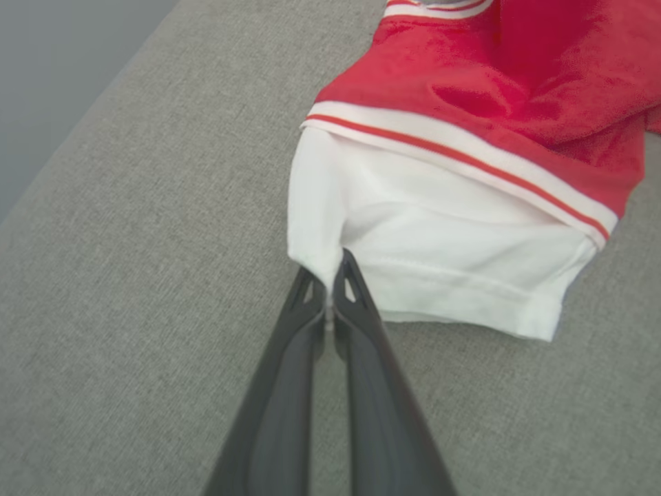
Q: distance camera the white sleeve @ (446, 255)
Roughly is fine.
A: The white sleeve @ (446, 255) has a depth from the camera of 12 cm.
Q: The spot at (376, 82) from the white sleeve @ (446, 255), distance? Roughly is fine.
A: distance from the spot at (376, 82) to the white sleeve @ (446, 255) is roughly 9 cm
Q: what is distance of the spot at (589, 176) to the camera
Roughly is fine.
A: In this image, the depth of the spot at (589, 176) is roughly 14 cm.
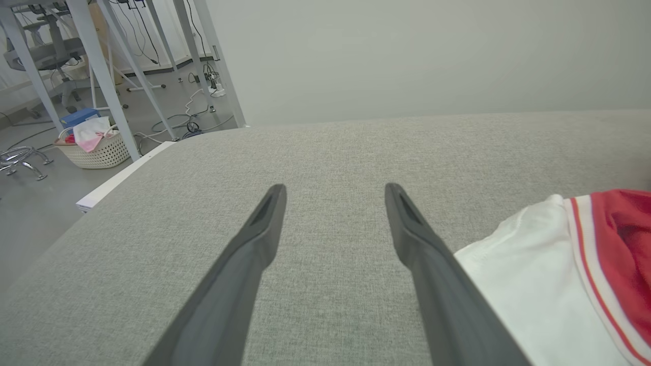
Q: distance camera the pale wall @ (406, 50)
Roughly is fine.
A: The pale wall @ (406, 50) has a depth from the camera of 54 cm.
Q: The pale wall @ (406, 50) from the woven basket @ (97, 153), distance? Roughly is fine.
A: distance from the pale wall @ (406, 50) to the woven basket @ (97, 153) is roughly 133 cm
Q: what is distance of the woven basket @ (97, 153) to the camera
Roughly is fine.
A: In this image, the depth of the woven basket @ (97, 153) is roughly 108 cm.
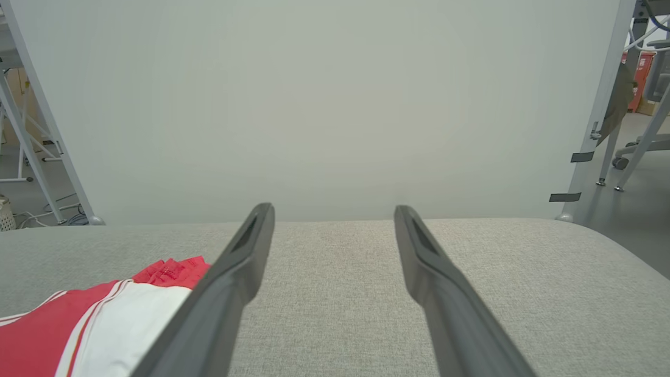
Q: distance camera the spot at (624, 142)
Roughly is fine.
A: The spot at (624, 142) has a depth from the camera of 188 cm.
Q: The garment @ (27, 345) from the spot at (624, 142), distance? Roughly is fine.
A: distance from the garment @ (27, 345) to the spot at (624, 142) is roughly 269 cm
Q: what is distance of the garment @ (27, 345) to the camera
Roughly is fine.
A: In this image, the depth of the garment @ (27, 345) is roughly 23 cm.
